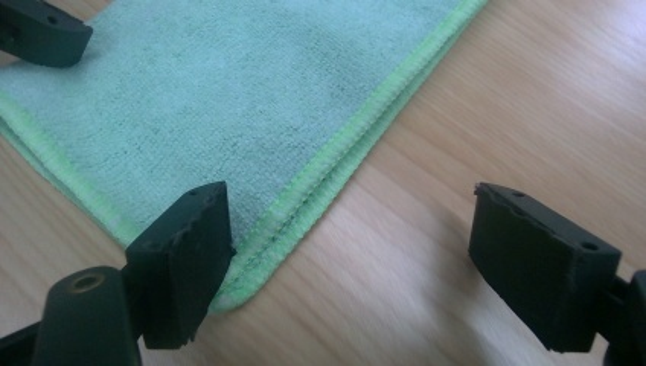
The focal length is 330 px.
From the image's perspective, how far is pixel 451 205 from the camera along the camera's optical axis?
112 millimetres

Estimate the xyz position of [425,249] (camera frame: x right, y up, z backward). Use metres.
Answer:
(0.033, -0.021, -0.106)

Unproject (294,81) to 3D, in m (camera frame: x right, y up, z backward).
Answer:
(-0.009, 0.035, -0.114)

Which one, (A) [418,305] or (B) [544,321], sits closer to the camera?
(B) [544,321]

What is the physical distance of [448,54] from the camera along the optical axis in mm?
139

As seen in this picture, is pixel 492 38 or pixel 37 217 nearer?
pixel 37 217

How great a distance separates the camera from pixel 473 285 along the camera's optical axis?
0.334ft

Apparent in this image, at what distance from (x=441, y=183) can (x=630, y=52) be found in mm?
109

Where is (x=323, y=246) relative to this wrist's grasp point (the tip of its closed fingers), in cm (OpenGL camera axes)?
(-0.8, -1.4, 0.6)

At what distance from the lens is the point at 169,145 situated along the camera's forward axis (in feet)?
0.334

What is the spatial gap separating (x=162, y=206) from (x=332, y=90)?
0.065 m

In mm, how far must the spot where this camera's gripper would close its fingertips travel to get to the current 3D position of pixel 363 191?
6

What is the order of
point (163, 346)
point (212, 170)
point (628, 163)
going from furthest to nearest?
point (628, 163), point (212, 170), point (163, 346)

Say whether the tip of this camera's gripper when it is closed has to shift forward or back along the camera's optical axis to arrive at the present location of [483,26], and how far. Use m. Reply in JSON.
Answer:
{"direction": "forward", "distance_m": 0.034}

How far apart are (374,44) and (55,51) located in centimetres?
11.4

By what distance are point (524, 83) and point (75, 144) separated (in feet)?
0.539

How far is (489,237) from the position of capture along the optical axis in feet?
0.270

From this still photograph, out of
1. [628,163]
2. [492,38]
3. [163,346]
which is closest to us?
[163,346]

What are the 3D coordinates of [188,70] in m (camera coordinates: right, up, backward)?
(-0.047, 0.039, -0.116)

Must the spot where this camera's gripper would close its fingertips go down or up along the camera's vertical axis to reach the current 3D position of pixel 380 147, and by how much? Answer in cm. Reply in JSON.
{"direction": "up", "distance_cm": 1.9}

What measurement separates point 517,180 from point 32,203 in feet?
0.543

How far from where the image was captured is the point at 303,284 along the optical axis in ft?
0.332

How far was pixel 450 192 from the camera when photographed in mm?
114

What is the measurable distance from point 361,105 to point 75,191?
9.2 centimetres

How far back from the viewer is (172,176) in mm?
98

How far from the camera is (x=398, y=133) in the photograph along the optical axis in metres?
0.123
